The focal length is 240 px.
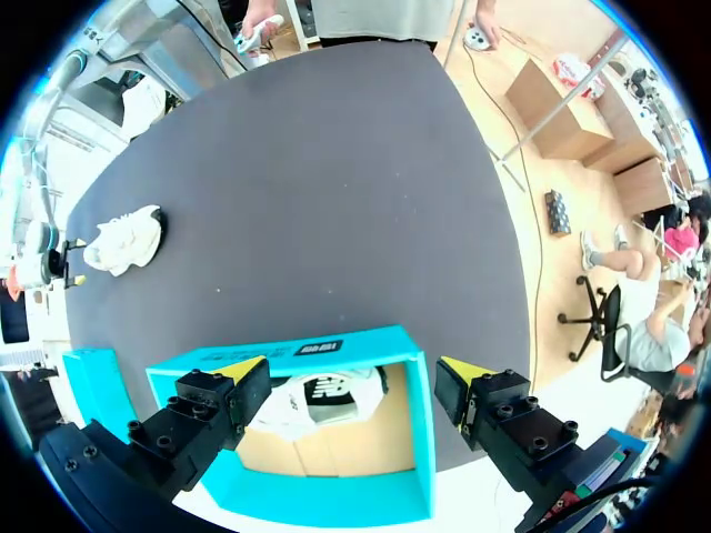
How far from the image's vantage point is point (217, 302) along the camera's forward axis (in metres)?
0.357

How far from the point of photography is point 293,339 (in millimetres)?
346

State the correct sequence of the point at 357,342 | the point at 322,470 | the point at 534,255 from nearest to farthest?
the point at 357,342
the point at 322,470
the point at 534,255

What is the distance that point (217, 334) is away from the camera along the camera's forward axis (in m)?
0.354

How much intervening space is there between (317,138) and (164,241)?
0.372 m

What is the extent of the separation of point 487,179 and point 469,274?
0.574ft

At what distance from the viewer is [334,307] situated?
345 mm

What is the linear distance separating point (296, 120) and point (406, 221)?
281 millimetres

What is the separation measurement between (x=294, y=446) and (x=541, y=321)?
1.385 meters

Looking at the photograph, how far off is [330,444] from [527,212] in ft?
4.697

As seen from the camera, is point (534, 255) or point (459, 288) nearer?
point (459, 288)

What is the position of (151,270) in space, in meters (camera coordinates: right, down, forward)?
(-0.440, -0.003, 0.371)

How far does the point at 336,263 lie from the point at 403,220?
0.399 ft

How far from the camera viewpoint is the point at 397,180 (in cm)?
34.9

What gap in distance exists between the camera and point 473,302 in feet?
1.093

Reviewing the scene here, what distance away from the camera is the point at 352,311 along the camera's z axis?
34.3 centimetres

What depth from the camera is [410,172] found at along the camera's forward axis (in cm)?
34.9

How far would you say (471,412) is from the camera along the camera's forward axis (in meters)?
0.067

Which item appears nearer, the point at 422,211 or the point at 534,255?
the point at 422,211

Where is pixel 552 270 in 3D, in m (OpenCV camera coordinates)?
(1.187, -0.009, 1.032)

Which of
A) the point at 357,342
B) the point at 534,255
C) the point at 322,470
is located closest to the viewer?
the point at 357,342

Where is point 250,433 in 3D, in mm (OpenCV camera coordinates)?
(-196, 307, 337)

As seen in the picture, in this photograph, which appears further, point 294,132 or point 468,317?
point 294,132
